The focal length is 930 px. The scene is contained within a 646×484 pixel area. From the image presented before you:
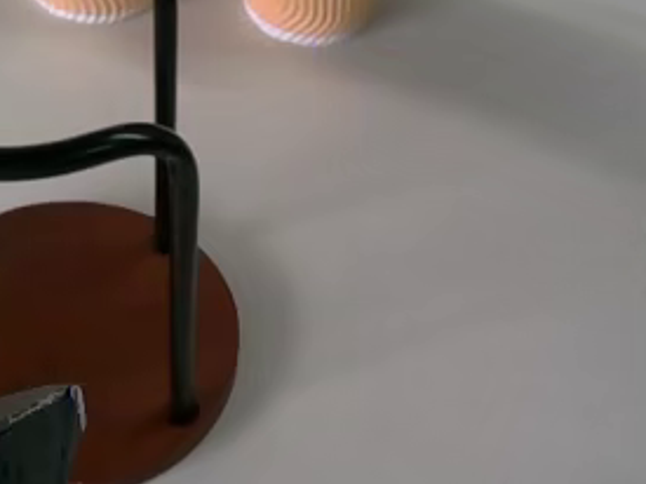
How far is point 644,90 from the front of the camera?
0.403 meters

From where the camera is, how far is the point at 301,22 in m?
0.376

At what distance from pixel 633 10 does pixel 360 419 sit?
0.848ft

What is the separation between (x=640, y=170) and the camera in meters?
0.370

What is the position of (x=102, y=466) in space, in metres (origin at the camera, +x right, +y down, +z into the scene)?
(-0.061, 0.062, 0.251)

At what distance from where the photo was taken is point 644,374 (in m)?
0.308

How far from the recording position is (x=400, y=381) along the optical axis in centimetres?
29.2

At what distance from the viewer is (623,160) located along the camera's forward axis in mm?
373

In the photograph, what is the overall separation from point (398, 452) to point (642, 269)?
0.123 meters

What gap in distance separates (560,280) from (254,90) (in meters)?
0.137

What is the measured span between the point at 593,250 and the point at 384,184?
0.080 metres

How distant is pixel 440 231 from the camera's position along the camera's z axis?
335 mm

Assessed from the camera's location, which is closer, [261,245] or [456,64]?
[261,245]

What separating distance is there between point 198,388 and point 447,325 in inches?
3.47

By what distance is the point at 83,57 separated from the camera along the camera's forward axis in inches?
14.36

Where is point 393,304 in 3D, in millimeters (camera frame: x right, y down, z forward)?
(24, 21, 311)

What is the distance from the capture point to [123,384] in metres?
0.268

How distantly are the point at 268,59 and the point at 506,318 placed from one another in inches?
5.66

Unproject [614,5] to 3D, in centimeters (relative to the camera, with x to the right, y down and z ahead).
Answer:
(13.3, -10.7, 43.7)
